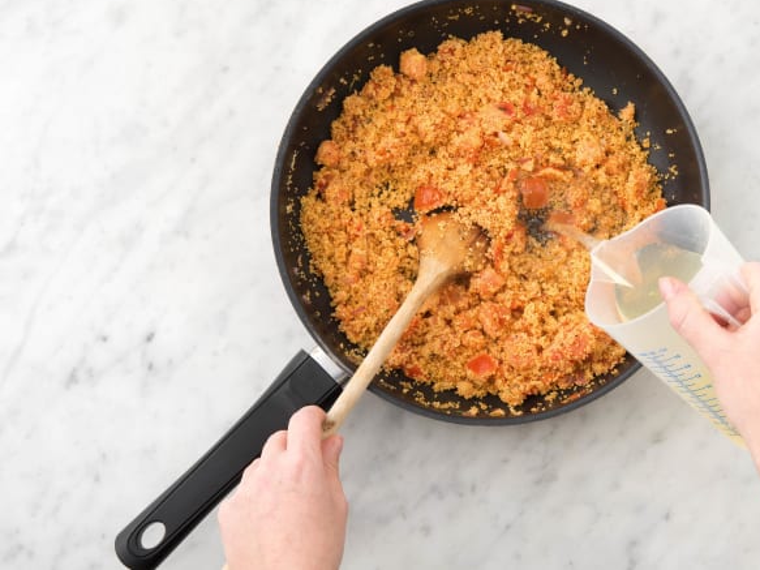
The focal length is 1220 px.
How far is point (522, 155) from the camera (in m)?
0.793
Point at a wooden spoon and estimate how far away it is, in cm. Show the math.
Pixel: (432, 275)
Edges: (322, 435), (463, 226)
Size in pixels = sqrt((463 - 322)^2 + (435 - 226)^2) = 252 px
True size ≈ 15.9 cm
Depth = focal length * true size / size in pixels = 1220 * 15.9 / 252 = 77.0 cm
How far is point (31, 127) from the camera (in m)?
0.830
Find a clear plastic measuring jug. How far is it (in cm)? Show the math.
Pixel: (647, 312)
Edges: (649, 218), (735, 442)
Size in pixels = sqrt((735 - 649)^2 + (442 - 218)^2) = 240 px
True size ≈ 13.3 cm
Depth = focal length * true size / size in pixels = 1220 * 13.3 / 240 = 67.6 cm
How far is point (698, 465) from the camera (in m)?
0.817
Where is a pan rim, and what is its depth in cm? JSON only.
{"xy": [325, 76], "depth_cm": 75.8}
